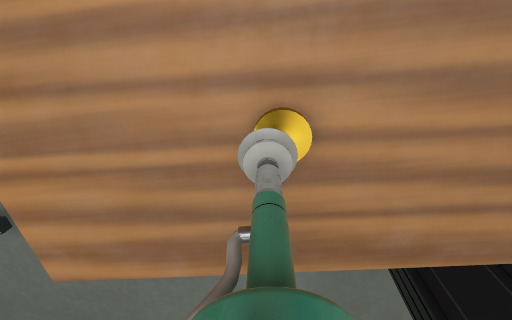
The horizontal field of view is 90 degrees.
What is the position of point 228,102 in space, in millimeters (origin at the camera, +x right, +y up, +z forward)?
(-26, 54, 239)

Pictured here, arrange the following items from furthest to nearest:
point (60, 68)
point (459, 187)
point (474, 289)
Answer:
1. point (474, 289)
2. point (459, 187)
3. point (60, 68)

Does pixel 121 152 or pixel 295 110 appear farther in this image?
pixel 121 152

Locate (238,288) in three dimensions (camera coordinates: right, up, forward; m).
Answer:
(-0.105, -0.770, 1.525)

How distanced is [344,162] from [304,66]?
0.339ft

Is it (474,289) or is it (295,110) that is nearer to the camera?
(295,110)

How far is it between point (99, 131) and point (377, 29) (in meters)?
0.274

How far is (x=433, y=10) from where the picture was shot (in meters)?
0.198

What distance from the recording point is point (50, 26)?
21.9 centimetres

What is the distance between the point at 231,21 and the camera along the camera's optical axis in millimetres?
210

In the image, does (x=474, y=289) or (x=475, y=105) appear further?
(x=474, y=289)

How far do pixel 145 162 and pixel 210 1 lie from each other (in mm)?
167

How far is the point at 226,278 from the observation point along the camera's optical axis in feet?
0.306

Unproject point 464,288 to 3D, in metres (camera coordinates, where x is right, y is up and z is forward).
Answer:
(0.479, -0.296, 0.585)

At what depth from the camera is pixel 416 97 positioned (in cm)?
22.7

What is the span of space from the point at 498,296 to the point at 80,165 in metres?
0.831

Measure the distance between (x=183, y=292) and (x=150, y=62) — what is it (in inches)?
65.19

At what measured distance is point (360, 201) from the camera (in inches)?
10.91

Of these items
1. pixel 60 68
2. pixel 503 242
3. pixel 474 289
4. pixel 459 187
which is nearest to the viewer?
pixel 60 68

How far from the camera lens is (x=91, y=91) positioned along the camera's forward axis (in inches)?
9.51

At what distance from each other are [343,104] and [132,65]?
19.4 centimetres

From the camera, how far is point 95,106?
0.248 metres

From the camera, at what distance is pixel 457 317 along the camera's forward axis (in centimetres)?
53.2
